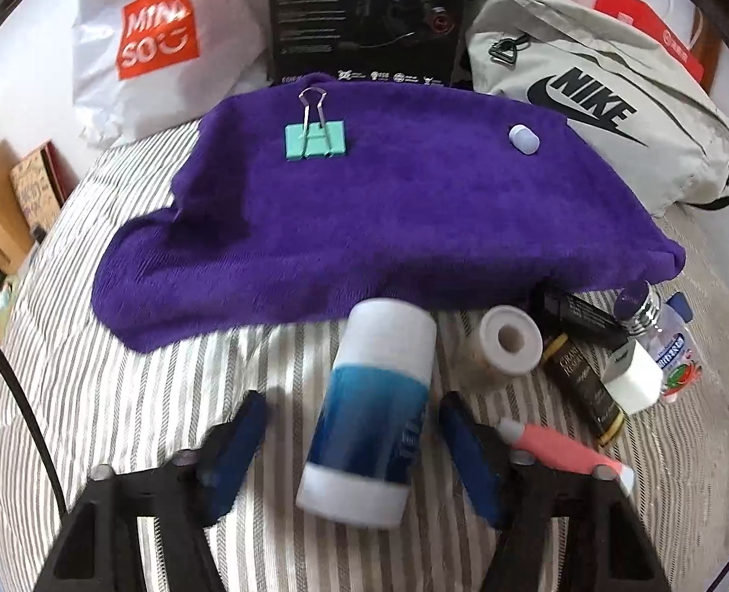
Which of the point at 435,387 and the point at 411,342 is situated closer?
the point at 411,342

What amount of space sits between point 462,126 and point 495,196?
0.337 ft

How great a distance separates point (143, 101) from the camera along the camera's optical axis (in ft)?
0.665

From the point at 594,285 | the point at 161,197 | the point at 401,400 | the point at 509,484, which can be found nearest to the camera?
the point at 509,484

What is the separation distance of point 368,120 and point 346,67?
4.78 inches

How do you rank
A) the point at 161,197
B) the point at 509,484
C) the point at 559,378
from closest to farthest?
the point at 509,484
the point at 559,378
the point at 161,197

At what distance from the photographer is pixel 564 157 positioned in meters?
0.233

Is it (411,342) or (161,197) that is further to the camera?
(161,197)

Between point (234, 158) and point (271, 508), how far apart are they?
21.3 cm

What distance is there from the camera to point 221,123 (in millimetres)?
191

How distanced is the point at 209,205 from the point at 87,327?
0.108 m

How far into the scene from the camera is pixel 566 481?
6.1cm

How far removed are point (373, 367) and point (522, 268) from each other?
0.267ft

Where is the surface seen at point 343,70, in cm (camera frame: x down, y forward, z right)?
(-26.0, 28.6, -2.1)

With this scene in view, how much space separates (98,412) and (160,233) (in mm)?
97

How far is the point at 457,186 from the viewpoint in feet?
0.640

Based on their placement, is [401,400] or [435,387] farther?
[435,387]

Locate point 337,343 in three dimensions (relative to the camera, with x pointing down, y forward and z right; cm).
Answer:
(2.1, 13.5, -1.2)

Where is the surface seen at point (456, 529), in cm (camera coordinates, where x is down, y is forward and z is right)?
(9.0, 9.1, 3.7)

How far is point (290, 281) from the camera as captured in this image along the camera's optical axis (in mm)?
110

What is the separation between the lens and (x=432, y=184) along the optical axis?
194mm

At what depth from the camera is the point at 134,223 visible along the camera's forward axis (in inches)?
4.34

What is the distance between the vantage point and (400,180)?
194mm
